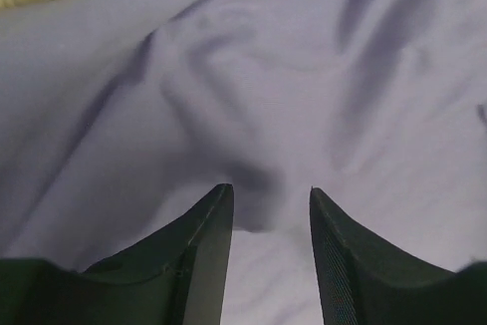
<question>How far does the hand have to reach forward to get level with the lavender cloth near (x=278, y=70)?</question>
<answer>1.7 inches</answer>
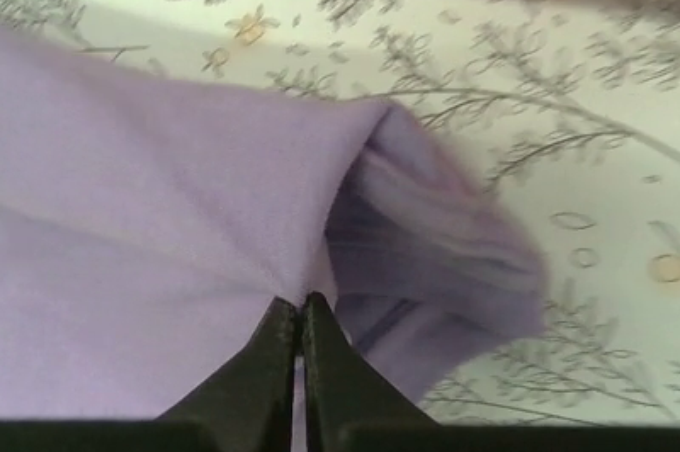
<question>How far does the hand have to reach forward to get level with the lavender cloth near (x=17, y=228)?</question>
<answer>3.5 inches</answer>
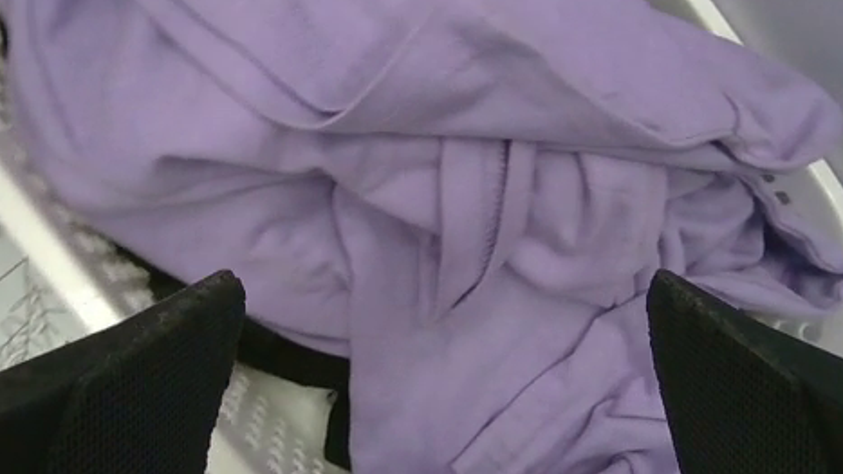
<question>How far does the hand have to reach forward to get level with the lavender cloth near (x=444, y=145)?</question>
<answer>2.5 inches</answer>
